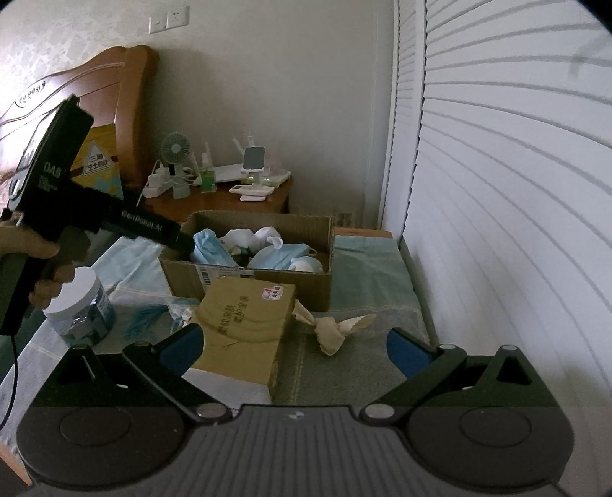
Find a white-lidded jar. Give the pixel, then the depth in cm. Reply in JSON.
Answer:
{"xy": [80, 302], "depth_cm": 26.3}

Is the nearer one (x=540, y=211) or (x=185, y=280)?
(x=540, y=211)

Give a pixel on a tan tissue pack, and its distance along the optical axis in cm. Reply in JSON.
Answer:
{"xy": [244, 325], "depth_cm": 25.6}

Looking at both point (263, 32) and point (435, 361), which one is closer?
point (435, 361)

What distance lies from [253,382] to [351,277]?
23.8cm

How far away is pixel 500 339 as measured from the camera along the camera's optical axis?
0.19 meters

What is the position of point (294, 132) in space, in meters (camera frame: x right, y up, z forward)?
(-0.026, 0.451, 0.920)

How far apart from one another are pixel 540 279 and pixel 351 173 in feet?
2.97

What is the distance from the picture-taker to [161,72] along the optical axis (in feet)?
2.61

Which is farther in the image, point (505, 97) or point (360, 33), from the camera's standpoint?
point (360, 33)

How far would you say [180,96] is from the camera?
0.85 m

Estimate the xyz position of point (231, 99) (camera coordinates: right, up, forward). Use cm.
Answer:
(-24.5, 57.4, 86.3)

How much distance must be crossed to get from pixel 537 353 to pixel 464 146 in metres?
0.23

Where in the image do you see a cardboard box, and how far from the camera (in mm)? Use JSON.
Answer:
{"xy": [306, 283], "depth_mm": 326}

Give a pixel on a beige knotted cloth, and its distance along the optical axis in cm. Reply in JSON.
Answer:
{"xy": [336, 328], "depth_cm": 29.2}

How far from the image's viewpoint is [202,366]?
0.22 m

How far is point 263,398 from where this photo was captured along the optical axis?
0.714 feet

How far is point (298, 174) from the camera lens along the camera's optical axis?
1.00 metres

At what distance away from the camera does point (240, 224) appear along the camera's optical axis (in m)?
0.44

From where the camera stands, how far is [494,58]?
16.6 cm

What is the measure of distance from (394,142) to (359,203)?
1.000 ft
